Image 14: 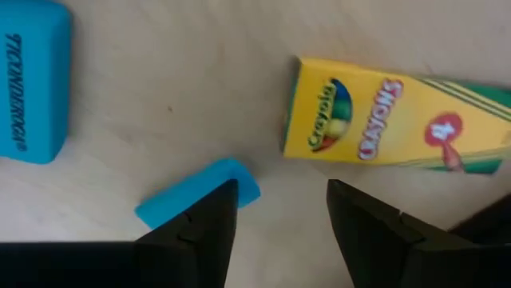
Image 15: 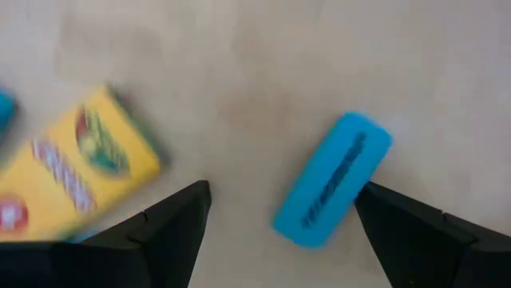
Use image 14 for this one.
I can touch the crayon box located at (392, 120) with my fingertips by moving 0.04 m to the right, 0.03 m up and 0.00 m forward.
